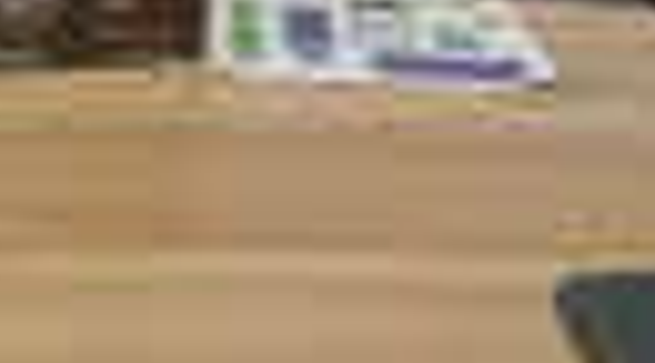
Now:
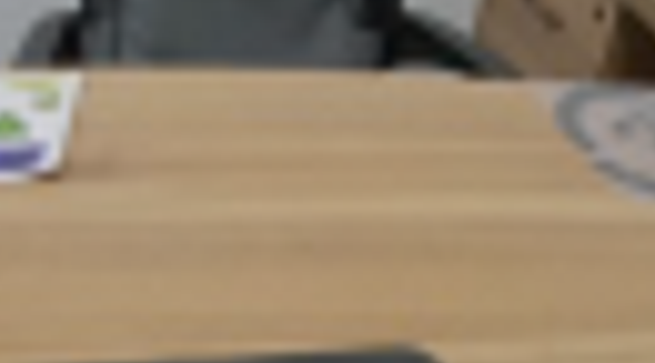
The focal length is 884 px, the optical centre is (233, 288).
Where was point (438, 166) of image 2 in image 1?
out of view
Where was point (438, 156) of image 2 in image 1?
out of view
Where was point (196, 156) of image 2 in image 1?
out of view
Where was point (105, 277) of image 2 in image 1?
out of view
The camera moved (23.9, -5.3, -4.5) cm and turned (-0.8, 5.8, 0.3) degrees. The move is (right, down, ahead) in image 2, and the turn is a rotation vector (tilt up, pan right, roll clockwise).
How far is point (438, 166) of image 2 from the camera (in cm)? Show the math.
Same point in image 1: out of view, so can't triangulate
Estimated depth ≈ 58.6 cm
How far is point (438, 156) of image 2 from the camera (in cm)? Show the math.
Same point in image 1: out of view, so can't triangulate
Estimated depth ≈ 59.7 cm
